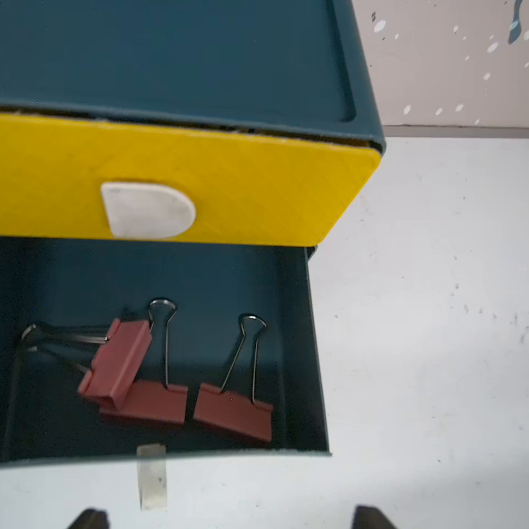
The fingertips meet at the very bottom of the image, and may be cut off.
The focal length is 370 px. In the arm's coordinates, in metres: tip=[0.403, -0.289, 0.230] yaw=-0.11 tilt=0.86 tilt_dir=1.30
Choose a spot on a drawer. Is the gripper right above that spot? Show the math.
Drawer: at (110, 49)
Going straight down, the gripper lands at: (183, 484)
Offset right in the picture ≈ -0.048 m
Offset up in the picture ≈ 0.150 m
Picture right, in the arm's axes = (cos(yaw), sin(yaw)) = (cos(-0.11), sin(-0.11)) = (0.994, -0.110)
Picture up, in the arm's axes = (-sin(yaw), cos(yaw)) = (0.110, 0.994)
Move = offset right × picture right + offset up × picture up = -0.048 × (0.994, -0.110) + 0.150 × (0.110, 0.994) = (-0.031, 0.154) m
Target = tip + move = (0.403, -0.289) + (-0.031, 0.154) = (0.372, -0.135) m
Distance to move = √((-0.031)² + 0.154²) = 0.157 m
Lined up (within 0.02 m)? 0.157 ≥ 0.02, so no
